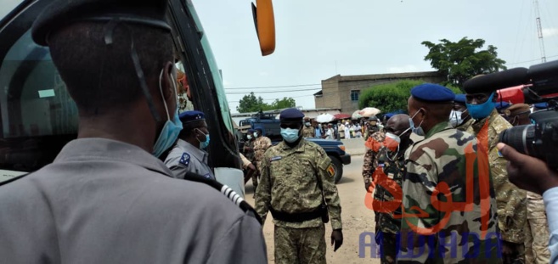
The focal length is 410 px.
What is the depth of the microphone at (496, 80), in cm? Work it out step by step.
Edges: (463, 88), (528, 74)
Actual size parallel to the image plane ~ 22.7 cm
Size in the image = sqrt((528 - 463)**2 + (88 - 74)**2) = 66 px
Depth = focal length * actual size / size in the image = 410 * 22.7 / 66 = 141.0 cm
